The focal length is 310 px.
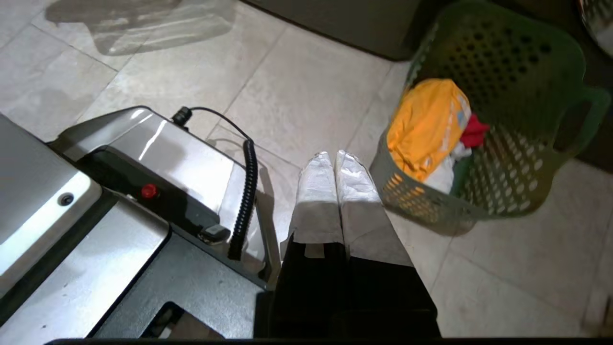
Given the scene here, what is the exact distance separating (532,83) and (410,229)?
38.7 centimetres

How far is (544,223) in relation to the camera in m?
0.735

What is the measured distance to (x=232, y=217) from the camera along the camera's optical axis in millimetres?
483

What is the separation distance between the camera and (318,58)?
0.863m

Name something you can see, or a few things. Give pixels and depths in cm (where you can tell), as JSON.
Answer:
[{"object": "red button", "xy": [149, 191], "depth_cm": 48.5}, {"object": "coiled black cable", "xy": [246, 191]}, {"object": "yellow-orange garment", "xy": [426, 126], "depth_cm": 66.0}]

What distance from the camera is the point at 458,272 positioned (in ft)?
2.287

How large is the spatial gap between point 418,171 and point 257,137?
395mm

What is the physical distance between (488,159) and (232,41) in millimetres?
725

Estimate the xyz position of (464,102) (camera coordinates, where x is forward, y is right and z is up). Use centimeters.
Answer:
(67.3, 34.1, 14.6)

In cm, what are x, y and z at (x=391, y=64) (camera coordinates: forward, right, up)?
(85.7, 23.1, 29.1)

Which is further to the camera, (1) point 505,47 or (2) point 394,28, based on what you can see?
(2) point 394,28

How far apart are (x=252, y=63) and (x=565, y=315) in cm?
96.3

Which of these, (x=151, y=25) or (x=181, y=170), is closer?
(x=181, y=170)

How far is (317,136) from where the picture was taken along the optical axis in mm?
792

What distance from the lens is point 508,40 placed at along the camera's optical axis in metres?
0.578

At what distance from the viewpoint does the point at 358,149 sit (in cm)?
78.7

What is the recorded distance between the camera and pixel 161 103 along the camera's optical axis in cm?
81.4
